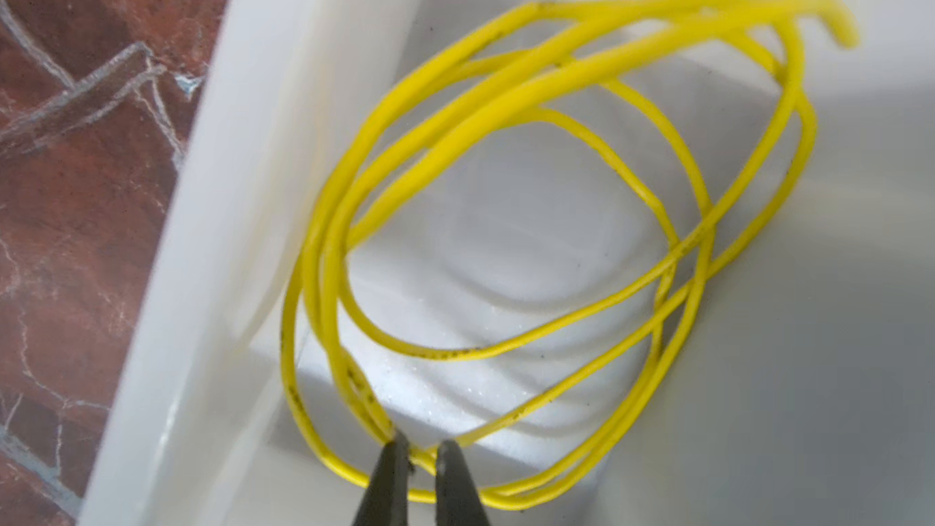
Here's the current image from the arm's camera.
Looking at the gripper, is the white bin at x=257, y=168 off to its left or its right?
left

